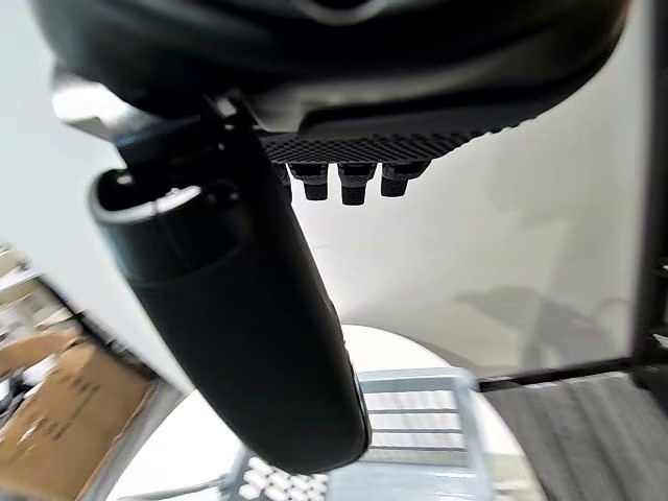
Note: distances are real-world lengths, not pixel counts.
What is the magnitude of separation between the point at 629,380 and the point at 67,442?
1.803 metres

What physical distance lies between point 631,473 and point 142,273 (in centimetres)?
99.9

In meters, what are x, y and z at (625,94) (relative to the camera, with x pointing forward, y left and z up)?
(0.443, -0.420, 0.237)

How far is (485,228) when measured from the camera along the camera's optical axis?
58.3 cm

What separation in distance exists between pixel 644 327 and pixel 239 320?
927mm

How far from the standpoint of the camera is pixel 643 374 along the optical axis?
0.746 meters

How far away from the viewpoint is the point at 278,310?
5.5 centimetres

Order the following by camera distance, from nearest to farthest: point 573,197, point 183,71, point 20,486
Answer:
point 183,71
point 573,197
point 20,486

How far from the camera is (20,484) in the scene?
40.20 inches

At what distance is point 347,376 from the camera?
0.067 m

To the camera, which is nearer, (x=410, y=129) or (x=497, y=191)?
(x=410, y=129)

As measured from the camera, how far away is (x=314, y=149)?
74 mm

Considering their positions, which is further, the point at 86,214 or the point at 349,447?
the point at 86,214

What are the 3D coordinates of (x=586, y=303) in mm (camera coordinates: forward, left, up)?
(666, -538, -90)

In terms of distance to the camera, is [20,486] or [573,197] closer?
[573,197]

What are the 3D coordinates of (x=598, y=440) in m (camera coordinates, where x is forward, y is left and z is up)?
(0.721, -0.617, -0.417)

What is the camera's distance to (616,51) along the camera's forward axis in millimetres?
415

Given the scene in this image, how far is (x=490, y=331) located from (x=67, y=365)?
163.9 cm

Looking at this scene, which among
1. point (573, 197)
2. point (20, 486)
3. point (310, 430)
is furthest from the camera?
point (20, 486)

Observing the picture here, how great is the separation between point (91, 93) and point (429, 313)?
2.403 ft

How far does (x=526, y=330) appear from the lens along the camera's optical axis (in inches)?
28.54

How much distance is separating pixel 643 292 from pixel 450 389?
551 mm

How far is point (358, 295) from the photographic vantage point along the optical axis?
706mm
